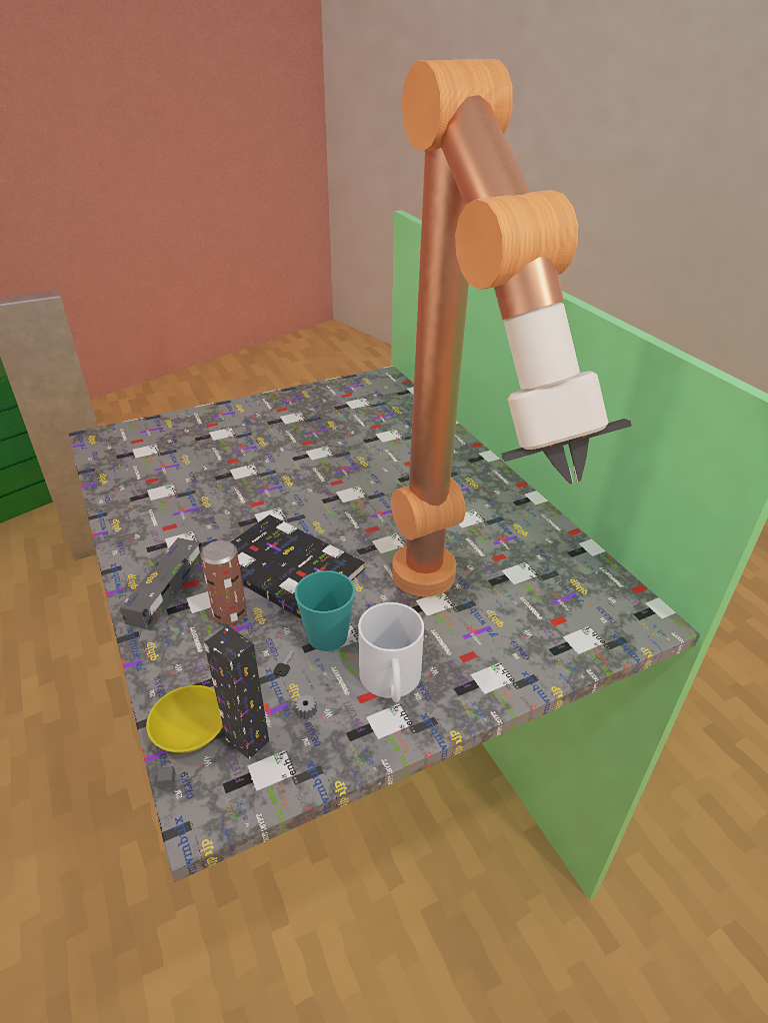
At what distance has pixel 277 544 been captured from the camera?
1183 mm

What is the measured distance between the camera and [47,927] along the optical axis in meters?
1.544

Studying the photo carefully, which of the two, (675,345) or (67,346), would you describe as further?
(675,345)

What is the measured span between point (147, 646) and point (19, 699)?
1.319m

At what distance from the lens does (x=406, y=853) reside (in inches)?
66.31

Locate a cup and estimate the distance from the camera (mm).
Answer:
[325,597], 1036 mm

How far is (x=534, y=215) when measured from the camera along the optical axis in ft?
2.052

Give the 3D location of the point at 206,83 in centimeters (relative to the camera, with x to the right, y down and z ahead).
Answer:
(-85.4, -206.3, 323.4)

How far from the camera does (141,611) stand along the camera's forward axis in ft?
3.355

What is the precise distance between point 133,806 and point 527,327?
66.09 inches

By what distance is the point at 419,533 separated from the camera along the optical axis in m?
1.025

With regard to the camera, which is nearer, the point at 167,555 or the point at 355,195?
the point at 167,555

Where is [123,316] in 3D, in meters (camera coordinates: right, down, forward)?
(-1.344, -1.009, 3.467)

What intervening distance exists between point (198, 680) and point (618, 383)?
78.7 cm

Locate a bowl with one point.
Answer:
[185, 719]

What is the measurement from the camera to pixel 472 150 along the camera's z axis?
666 millimetres

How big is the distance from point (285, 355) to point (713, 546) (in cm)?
336.3

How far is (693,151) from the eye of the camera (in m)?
2.478

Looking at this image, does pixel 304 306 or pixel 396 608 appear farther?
pixel 304 306
